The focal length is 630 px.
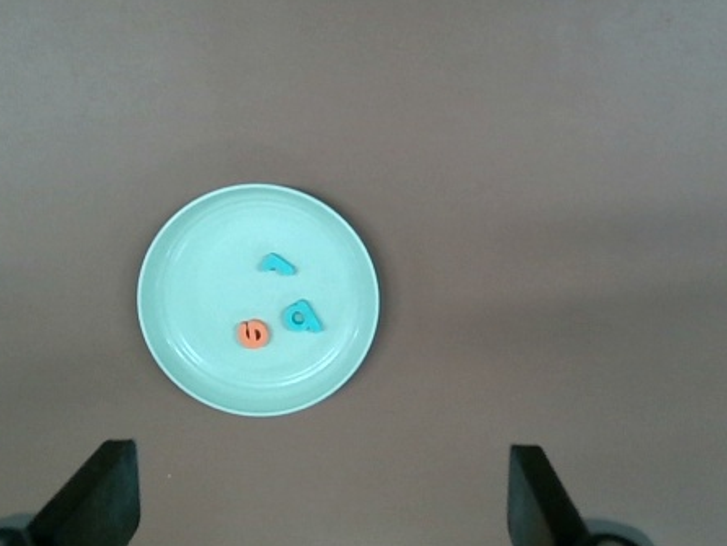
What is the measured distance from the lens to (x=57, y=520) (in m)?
0.119

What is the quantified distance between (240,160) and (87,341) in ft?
0.689

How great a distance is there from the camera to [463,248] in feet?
1.796

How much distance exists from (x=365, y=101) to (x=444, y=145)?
0.247 ft

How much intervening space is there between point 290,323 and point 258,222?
3.60 inches

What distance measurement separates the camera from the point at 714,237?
55.1 centimetres

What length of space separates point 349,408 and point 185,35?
35.0 cm

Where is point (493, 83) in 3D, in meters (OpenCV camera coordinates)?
(0.108, -0.158, 0.515)

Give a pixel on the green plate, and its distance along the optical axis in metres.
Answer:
(191,277), 0.540 metres

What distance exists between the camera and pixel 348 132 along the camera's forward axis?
52.2 centimetres

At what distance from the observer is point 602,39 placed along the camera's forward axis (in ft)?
1.669

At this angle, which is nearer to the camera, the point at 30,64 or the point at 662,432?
the point at 30,64

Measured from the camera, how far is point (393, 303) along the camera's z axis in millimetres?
557

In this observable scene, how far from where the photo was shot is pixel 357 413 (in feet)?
1.906

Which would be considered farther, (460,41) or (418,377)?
(418,377)

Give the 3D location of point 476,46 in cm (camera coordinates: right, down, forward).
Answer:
(9.3, -18.7, 50.7)

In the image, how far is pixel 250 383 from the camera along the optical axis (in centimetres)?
56.2

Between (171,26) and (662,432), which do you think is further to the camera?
(662,432)
